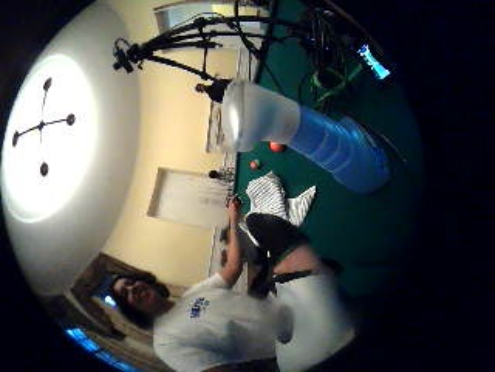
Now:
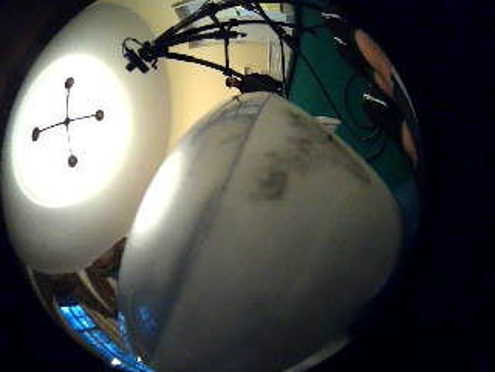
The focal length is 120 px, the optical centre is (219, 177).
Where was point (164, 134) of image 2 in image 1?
[133, 140]
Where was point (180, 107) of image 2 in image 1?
[149, 113]
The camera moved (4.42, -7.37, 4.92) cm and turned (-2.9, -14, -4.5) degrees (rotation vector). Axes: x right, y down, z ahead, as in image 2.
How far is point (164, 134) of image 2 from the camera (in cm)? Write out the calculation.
In image 1: (133, 140)
Lens distortion: too large to triangulate
Depth by eye ≈ 358.8 cm
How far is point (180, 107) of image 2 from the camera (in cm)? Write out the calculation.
In image 1: (149, 113)
Lens distortion: too large to triangulate
Depth by eye ≈ 337.2 cm
